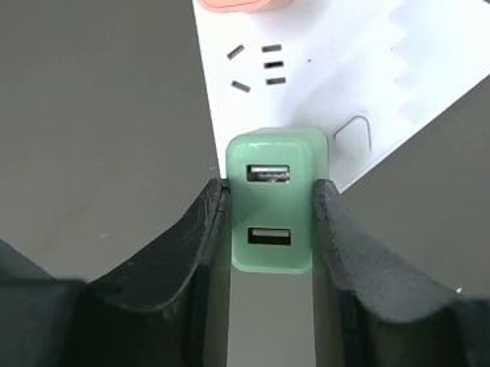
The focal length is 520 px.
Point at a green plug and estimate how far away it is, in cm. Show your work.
Location: (275, 165)
Edge pixels: (277, 129), (277, 272)
Size in the image = 272 - 129 = 143 px
Real size ≈ 4.1 cm
Distance = focal length * real size / size in the image = 520 * 4.1 / 143 = 14.9 cm
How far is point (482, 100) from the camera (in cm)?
23.9
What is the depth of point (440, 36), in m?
0.186
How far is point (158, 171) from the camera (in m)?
0.240
